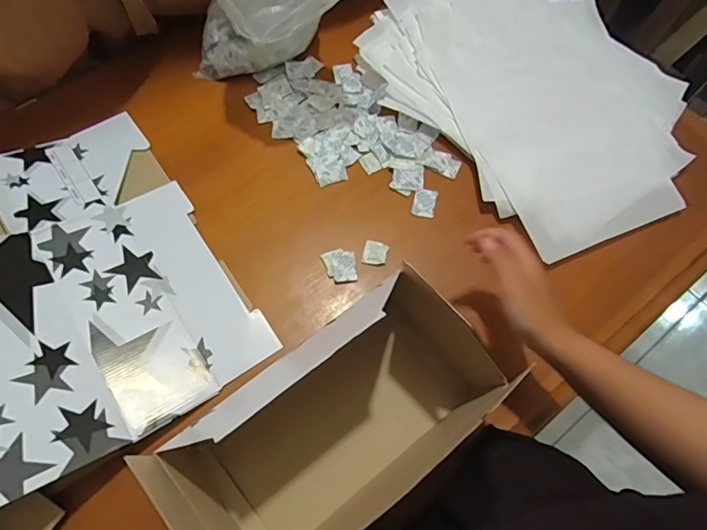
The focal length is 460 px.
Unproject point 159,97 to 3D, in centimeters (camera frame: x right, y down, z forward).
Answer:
(-28.5, -24.5, 66.8)

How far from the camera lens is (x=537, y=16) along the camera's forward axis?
683mm

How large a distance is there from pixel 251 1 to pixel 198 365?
0.455 m

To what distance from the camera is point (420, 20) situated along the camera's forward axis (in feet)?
2.215

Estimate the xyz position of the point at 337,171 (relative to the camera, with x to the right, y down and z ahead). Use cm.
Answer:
(-2.2, -12.7, 62.7)

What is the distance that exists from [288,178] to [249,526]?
413mm

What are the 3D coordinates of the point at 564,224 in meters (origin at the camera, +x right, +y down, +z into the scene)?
(0.265, -0.051, 0.591)

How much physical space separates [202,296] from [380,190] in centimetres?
26.9

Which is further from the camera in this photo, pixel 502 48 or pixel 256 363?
pixel 502 48

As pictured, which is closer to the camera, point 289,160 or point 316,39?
point 289,160

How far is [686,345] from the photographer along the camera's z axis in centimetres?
130.9

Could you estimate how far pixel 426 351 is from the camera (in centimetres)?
53.2

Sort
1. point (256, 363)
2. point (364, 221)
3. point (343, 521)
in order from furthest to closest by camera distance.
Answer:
point (364, 221) > point (256, 363) > point (343, 521)

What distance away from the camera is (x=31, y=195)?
0.558 meters

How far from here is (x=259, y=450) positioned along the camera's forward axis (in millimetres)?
494

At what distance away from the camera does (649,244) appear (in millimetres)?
599

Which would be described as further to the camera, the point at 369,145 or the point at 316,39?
the point at 316,39

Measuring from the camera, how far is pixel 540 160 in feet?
1.998

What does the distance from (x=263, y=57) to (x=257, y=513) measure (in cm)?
58.0

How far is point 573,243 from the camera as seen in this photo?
1.914 feet

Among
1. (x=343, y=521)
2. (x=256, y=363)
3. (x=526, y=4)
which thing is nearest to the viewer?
(x=343, y=521)

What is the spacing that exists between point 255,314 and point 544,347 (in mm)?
318

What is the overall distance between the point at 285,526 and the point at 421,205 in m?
0.408
